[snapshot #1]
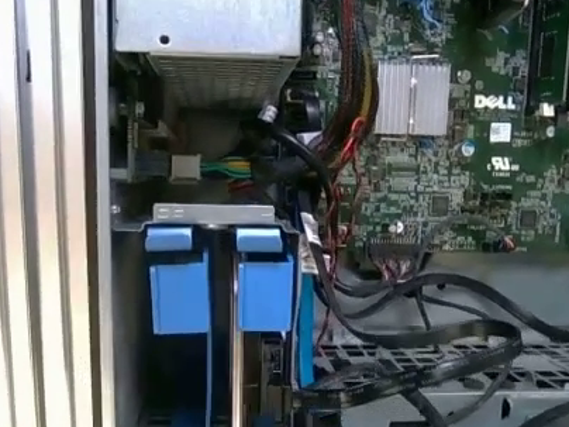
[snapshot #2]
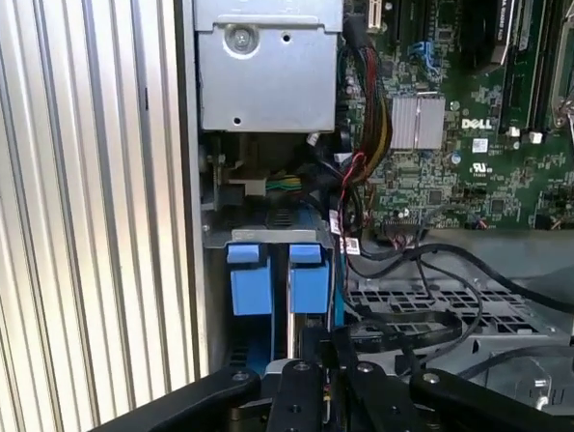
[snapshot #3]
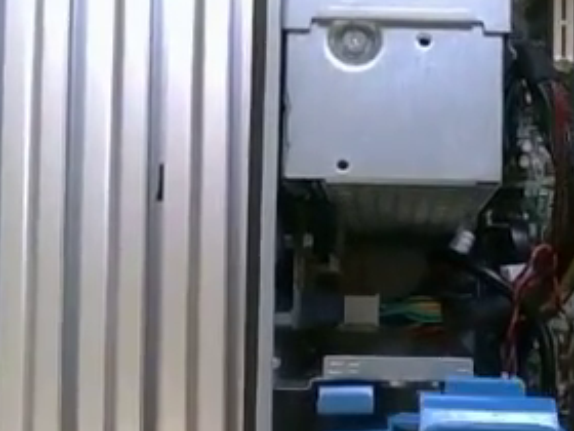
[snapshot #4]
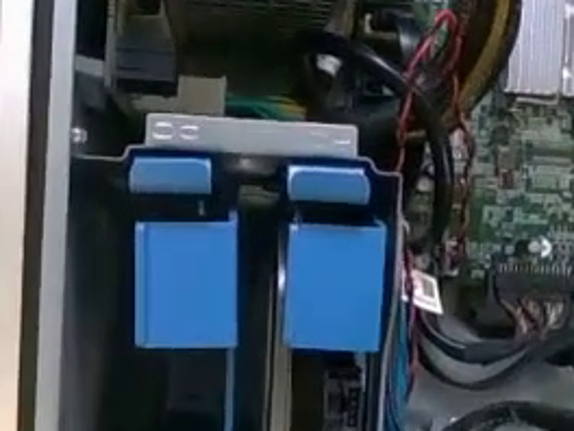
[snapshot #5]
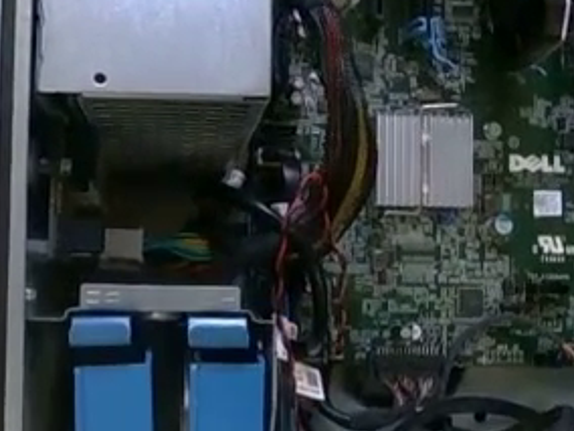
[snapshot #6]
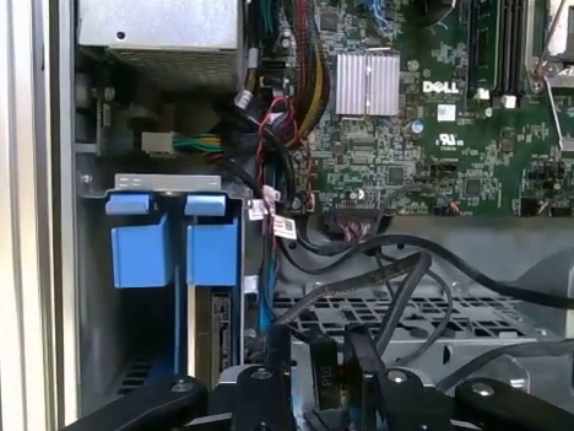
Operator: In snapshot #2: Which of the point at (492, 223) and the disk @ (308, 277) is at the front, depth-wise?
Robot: Closer: the disk @ (308, 277)
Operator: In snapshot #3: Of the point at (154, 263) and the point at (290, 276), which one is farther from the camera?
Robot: The point at (154, 263).
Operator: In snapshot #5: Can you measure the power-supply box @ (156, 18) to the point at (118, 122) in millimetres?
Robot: Best guess: 39mm.
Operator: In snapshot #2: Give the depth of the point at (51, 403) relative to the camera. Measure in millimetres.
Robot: Around 380mm.
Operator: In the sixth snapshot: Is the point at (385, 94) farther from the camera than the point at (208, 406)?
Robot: yes
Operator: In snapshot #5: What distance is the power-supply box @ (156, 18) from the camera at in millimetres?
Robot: Roughly 214mm.
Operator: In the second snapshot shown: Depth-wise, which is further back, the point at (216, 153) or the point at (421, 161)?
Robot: Farther: the point at (421, 161)
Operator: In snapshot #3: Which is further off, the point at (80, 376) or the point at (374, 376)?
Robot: I think the point at (80, 376).
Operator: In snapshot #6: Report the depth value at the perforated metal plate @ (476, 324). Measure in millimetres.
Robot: The depth is 307mm.
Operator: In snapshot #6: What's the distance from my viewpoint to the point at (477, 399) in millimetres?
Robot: 105mm.
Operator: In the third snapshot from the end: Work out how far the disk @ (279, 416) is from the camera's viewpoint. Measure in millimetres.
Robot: 184mm.
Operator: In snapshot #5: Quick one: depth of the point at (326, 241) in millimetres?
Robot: It's about 306mm away.
